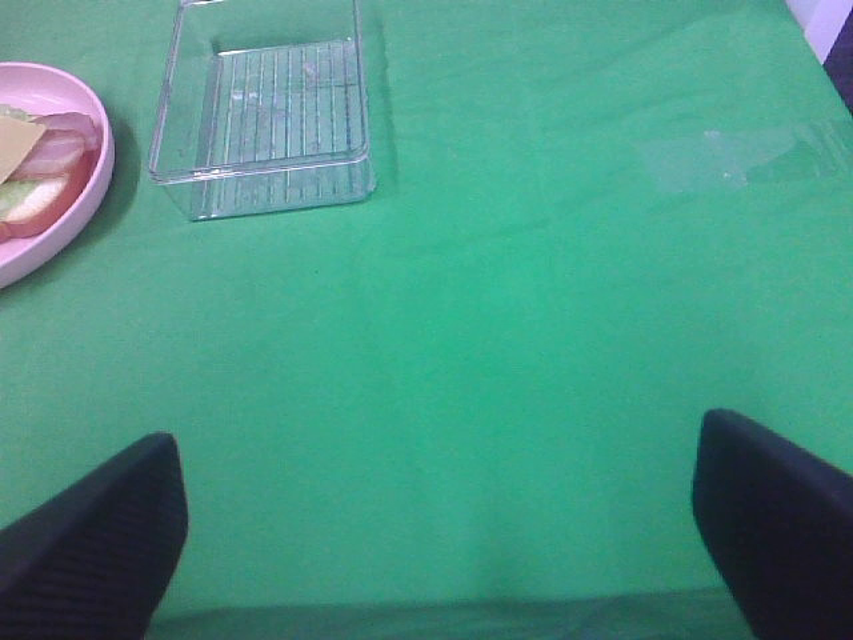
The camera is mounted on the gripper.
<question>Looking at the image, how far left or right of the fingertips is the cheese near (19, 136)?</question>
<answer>Close to 10.0 inches to the left.</answer>
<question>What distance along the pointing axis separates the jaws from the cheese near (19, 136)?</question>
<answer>Close to 13.6 inches.</answer>
